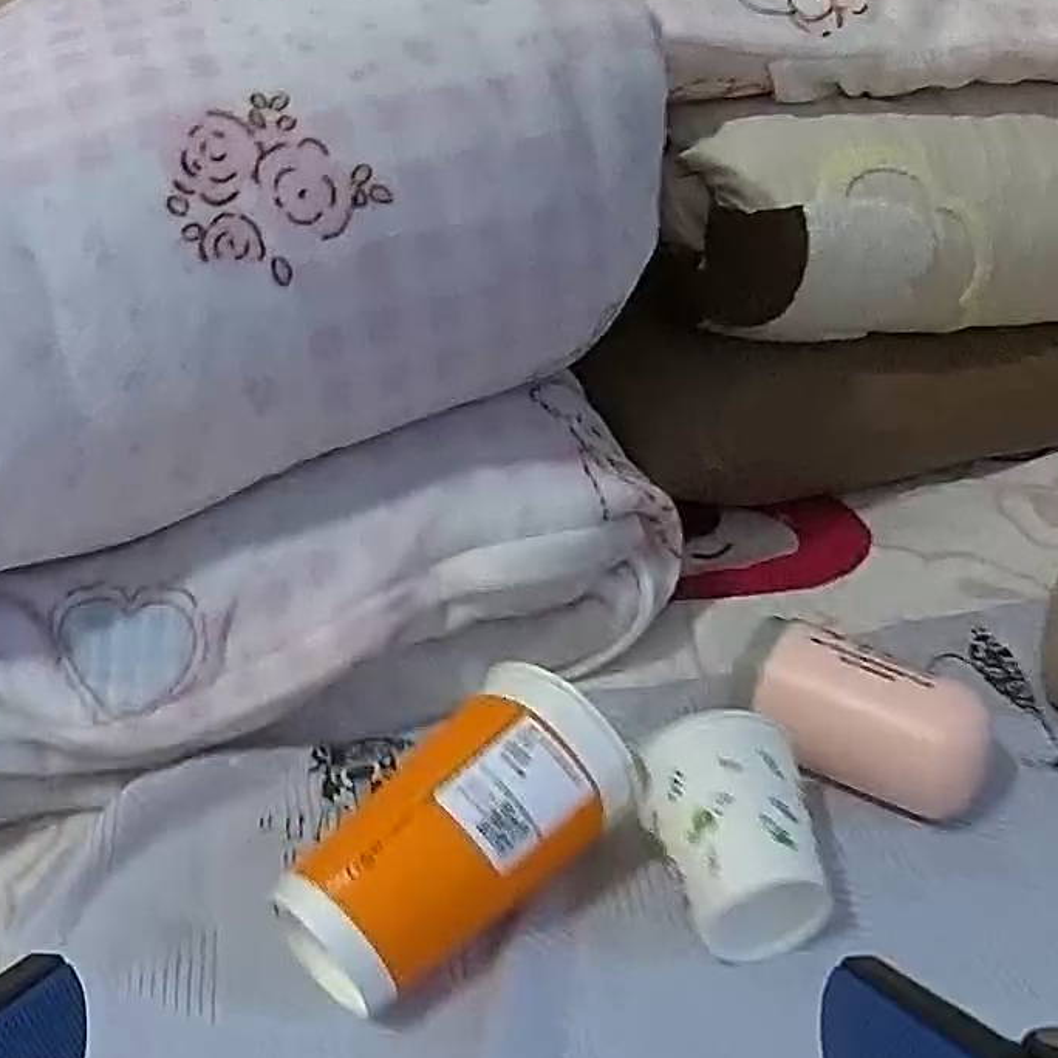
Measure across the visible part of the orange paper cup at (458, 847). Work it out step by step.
True size ≈ 6.9 cm
Edges: (389, 775), (516, 907)
Apparent size = sqrt((516 - 389)^2 + (907 - 775)^2) = 183 px
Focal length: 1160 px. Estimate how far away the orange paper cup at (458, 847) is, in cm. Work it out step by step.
Depth = focal length * true size / apparent size = 1160 * 6.9 / 183 = 43.7 cm
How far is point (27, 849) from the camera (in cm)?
53.4
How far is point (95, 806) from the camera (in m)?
0.543
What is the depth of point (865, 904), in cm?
44.7
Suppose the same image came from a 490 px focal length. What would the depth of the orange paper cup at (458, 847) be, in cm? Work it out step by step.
Depth = focal length * true size / apparent size = 490 * 6.9 / 183 = 18.5 cm
